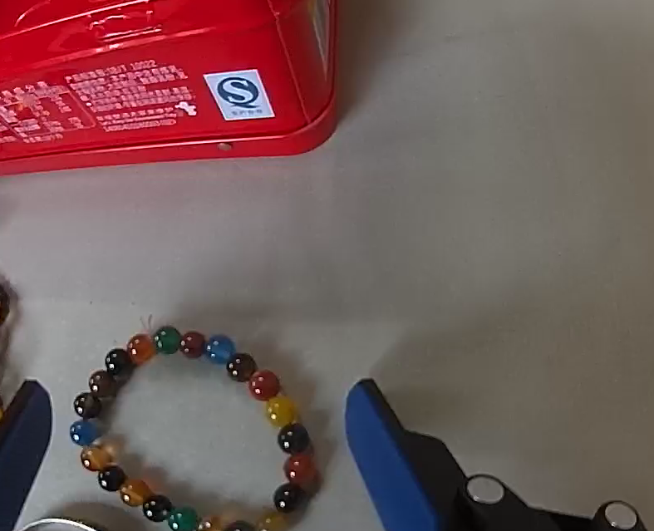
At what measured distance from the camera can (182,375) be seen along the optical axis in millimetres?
135

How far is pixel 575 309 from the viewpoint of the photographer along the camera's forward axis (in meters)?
0.129

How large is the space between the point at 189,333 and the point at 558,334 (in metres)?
0.101

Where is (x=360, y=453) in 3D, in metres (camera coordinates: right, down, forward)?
(0.009, 0.040, 0.105)

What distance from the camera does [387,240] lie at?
14.3cm

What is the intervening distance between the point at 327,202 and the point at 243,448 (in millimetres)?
73

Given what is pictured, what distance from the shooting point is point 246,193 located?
0.155 m

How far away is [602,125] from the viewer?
5.86 inches

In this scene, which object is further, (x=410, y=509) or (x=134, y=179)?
(x=134, y=179)

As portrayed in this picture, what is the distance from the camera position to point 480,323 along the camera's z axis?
0.131m

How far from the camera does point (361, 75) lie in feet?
0.549

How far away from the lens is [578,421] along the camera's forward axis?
118 mm

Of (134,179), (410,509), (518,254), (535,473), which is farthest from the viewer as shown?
(134,179)

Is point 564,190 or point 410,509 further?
point 564,190

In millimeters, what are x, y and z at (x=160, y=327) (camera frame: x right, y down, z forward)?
(-48, 18, 142)

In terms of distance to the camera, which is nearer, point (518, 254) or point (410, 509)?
point (410, 509)

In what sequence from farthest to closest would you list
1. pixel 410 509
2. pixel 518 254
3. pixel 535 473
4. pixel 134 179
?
pixel 134 179 > pixel 518 254 > pixel 535 473 > pixel 410 509

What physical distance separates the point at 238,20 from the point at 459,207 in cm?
7.9

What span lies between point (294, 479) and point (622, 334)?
0.097m

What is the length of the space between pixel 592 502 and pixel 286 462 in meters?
0.082

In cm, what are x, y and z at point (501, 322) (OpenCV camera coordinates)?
(4.7, 1.5, 13.0)

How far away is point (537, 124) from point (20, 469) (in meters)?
0.168

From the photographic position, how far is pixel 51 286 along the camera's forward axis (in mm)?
152
